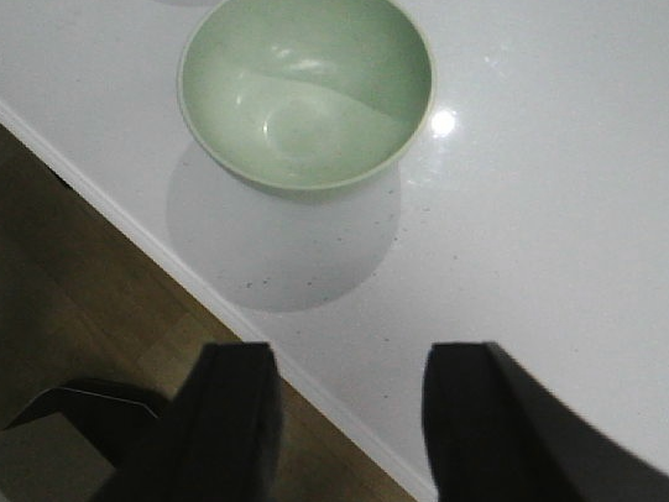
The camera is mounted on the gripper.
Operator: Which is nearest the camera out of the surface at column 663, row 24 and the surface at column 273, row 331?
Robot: the surface at column 273, row 331
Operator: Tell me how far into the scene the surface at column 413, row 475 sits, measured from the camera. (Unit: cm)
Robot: 30.9 cm
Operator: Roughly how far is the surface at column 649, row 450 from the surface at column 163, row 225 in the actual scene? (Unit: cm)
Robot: 28.3 cm
